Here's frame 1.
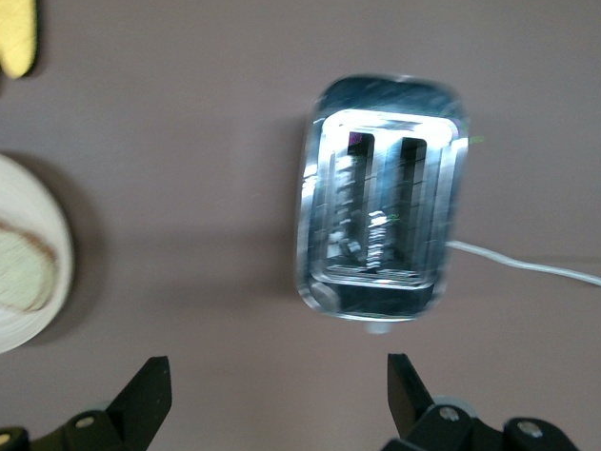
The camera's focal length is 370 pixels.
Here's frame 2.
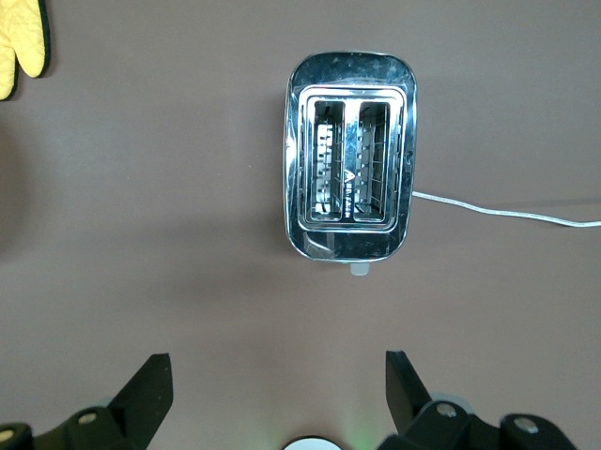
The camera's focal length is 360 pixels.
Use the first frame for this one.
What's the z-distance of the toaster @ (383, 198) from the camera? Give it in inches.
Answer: The toaster @ (383, 198) sits 14.5 in from the camera.
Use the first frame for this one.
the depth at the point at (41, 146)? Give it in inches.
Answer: The camera is separated from the point at (41, 146) by 21.4 in.
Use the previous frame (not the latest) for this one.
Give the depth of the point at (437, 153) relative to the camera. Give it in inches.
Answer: Along the camera's viewing axis, the point at (437, 153) is 14.3 in out.
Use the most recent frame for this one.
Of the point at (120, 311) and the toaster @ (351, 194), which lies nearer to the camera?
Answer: Between the point at (120, 311) and the toaster @ (351, 194), the one that comes first in depth is the toaster @ (351, 194).
